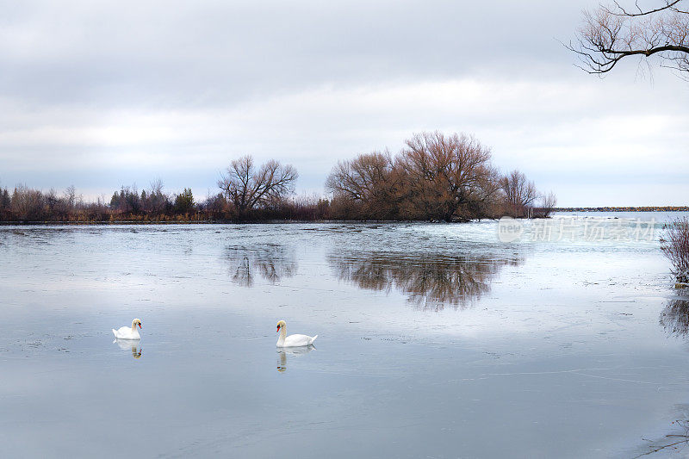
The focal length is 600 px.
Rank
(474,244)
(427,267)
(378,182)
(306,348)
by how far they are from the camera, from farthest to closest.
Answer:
1. (378,182)
2. (474,244)
3. (427,267)
4. (306,348)

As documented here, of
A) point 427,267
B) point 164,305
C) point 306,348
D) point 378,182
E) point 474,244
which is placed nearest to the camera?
point 306,348

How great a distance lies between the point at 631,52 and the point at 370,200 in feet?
175

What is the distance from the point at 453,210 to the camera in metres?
55.2

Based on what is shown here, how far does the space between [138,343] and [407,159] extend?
167ft

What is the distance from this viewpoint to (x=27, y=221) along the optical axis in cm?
5419

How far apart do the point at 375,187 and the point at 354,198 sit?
2.79 metres

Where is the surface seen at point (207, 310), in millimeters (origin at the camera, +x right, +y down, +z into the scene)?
(-2170, 1279, 9406)

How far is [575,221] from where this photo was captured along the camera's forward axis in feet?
195

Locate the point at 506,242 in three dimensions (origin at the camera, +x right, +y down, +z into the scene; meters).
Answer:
(7.47, 0.59, 27.41)

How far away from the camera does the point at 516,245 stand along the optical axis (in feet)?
82.3

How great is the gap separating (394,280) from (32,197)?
6643cm

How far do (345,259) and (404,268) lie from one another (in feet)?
9.65

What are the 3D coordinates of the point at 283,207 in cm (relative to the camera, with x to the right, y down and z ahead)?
(-663, -235, 6500)

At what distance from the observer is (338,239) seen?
2930cm

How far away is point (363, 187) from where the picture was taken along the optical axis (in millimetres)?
62312

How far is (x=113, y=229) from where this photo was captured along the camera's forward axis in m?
41.2

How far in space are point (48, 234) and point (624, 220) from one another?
189ft

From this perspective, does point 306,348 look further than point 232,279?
No

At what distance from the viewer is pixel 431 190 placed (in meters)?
54.2

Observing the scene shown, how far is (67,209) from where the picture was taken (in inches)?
2479

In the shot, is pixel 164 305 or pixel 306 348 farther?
pixel 164 305

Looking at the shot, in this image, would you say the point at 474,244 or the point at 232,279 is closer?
the point at 232,279
